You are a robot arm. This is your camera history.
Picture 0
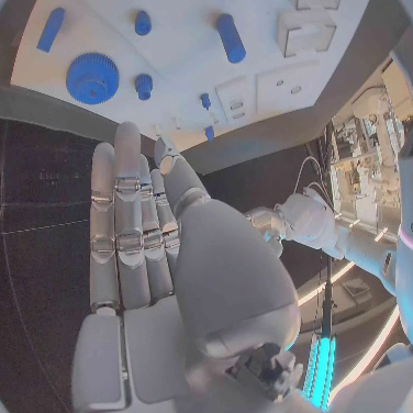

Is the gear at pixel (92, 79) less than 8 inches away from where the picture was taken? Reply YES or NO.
YES
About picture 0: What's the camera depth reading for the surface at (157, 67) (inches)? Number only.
5.2
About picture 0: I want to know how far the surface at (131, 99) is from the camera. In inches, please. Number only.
7.0
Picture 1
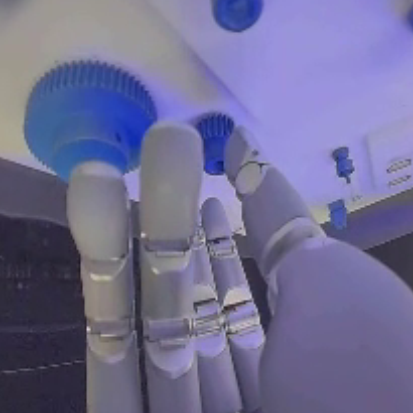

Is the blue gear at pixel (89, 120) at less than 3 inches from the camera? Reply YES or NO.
NO
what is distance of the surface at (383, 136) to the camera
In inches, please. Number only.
6.6
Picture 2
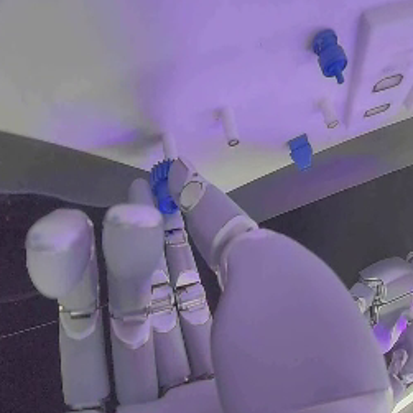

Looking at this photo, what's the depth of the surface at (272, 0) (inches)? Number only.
3.0
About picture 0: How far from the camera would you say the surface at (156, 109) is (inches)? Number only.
8.7
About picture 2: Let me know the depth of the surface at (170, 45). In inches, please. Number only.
3.5
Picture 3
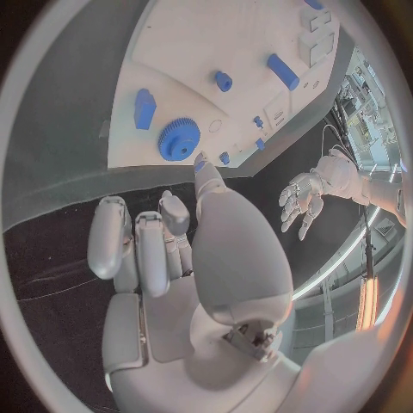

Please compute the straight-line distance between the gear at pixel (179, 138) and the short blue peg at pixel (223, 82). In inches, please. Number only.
3.0
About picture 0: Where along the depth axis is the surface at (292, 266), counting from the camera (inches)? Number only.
47.5
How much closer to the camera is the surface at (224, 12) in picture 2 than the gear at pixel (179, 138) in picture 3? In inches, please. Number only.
2.2
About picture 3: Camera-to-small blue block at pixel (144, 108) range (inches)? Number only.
2.8
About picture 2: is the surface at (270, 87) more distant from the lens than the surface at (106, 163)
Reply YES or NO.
NO
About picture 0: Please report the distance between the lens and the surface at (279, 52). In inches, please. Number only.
5.6
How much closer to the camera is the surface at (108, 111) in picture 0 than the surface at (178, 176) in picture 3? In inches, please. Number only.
3.4
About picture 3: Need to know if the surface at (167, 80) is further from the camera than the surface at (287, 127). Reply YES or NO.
NO
